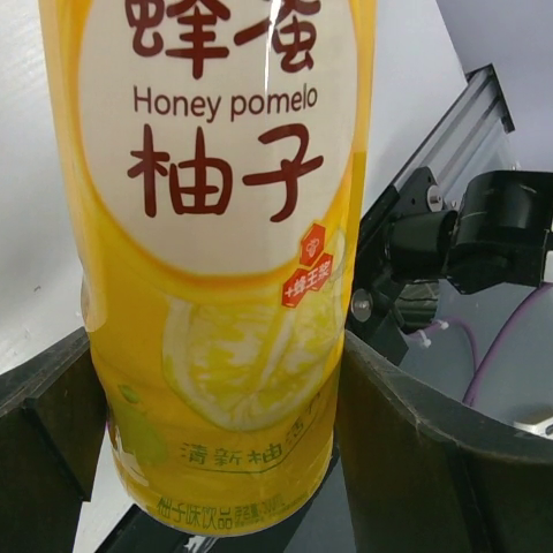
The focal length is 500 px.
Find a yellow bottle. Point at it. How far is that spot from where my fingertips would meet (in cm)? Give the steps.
Where the fingertips would meet: at (221, 338), depth ≈ 14.9 cm
Yellow bottle: at (211, 89), depth ≈ 7.2 cm
Ahead = object depth - fingertip depth = 7.2 - 14.9 = -7.7 cm
Right of the fingertips ≈ 0.1 cm
Down from the fingertips ≈ -4.4 cm
Distance = √(ahead² + right² + down²) = √((-7.7)² + 0.1² + (-4.4)²) = 8.9 cm
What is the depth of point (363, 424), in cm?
10.6
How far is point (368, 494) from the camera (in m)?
0.103
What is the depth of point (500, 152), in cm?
64.4
